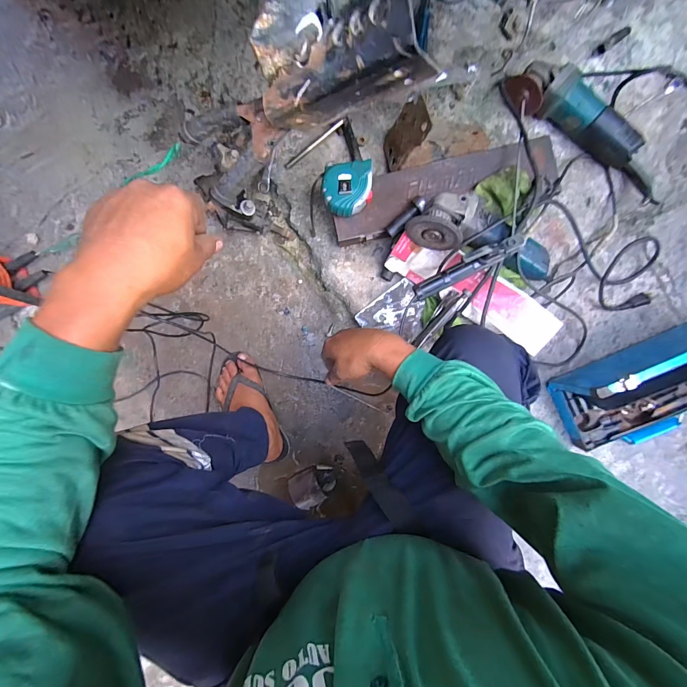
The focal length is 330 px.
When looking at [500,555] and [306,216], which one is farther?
[306,216]

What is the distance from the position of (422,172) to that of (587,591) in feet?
2.148

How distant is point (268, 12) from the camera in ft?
0.838

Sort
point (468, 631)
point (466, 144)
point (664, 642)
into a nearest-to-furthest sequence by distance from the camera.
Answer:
1. point (664, 642)
2. point (468, 631)
3. point (466, 144)

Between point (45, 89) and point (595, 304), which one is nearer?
point (595, 304)

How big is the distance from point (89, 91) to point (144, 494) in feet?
3.209

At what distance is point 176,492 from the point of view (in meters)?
0.333

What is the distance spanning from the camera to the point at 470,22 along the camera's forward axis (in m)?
0.691

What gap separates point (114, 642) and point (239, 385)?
49.7 centimetres

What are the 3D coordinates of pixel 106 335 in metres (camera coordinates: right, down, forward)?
(-0.165, -0.005, 0.232)

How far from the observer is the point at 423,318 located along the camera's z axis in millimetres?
685

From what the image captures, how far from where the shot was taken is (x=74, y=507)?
241 mm

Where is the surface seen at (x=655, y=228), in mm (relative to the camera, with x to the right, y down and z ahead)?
(672, -249, 720)

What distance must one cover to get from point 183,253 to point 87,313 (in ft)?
0.263

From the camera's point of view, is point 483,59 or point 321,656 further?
point 483,59

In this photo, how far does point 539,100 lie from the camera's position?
635mm

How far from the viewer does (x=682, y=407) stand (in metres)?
0.703

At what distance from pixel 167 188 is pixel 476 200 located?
48.4 cm

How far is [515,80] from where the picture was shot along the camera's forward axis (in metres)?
0.635

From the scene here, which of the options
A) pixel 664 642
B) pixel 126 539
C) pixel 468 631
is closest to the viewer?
pixel 664 642

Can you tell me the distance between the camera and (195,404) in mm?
775

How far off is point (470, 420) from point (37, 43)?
1261 mm

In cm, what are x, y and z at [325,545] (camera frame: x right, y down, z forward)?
(-2.1, 23.3, 38.5)
